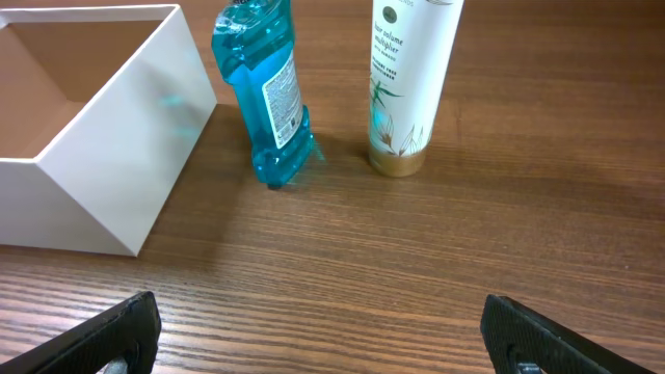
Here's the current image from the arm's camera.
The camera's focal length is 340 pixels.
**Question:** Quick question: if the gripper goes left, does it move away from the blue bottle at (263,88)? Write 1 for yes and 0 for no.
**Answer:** 0

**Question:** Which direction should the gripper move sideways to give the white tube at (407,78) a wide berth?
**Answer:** left

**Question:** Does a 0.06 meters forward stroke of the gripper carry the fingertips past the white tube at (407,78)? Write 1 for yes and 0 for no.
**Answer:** 0

